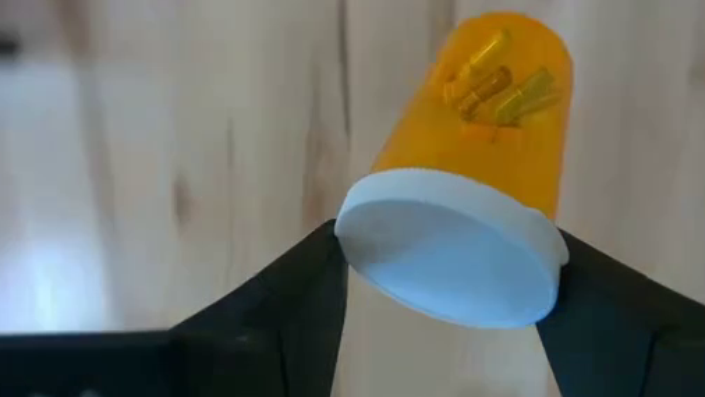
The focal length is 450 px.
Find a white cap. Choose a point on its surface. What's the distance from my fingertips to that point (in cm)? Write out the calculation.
Where the fingertips would meet: pixel (437, 240), depth ≈ 11.0 cm
White cap: pixel (457, 250), depth ≈ 8.1 cm
Forward = object depth − fingertip depth = 8.1 − 11.0 = -2.9 cm
Right of the fingertips ≈ 0.1 cm
Down from the fingertips ≈ -0.3 cm
Total distance = √(forward² + right² + down²) = √((-2.9)² + 0.1² + (-0.3)²) = 2.9 cm
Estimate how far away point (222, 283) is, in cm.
22.9
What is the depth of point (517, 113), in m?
0.088
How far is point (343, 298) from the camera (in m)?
0.094
